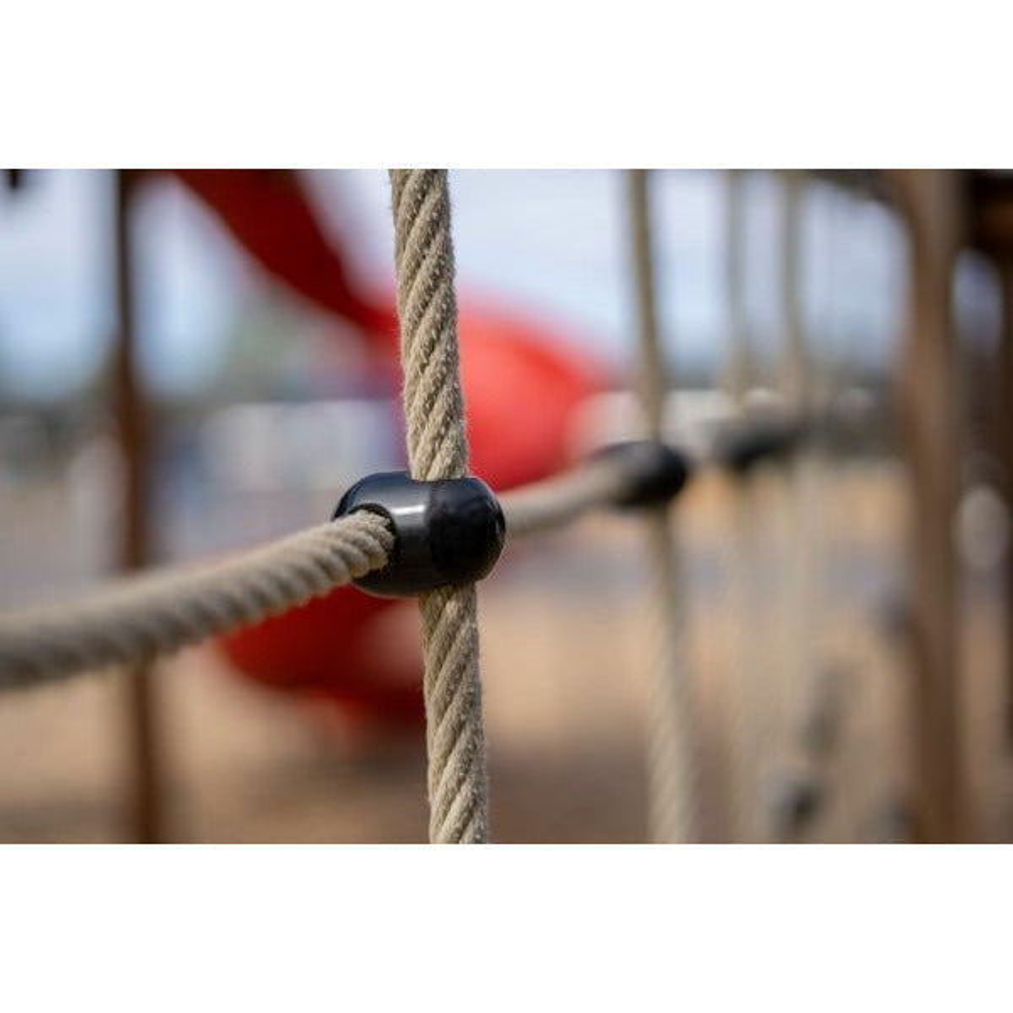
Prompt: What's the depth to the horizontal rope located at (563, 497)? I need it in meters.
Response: Roughly 0.903 m

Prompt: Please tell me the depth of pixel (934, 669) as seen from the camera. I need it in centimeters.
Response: Roughly 138.8 cm

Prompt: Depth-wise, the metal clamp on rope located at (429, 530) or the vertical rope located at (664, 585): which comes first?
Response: The metal clamp on rope

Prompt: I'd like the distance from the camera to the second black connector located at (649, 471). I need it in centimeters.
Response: Roughly 101.8 cm

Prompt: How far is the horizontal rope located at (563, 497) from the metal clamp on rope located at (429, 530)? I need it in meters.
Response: Roughly 0.223 m

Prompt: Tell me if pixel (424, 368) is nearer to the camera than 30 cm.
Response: Nope

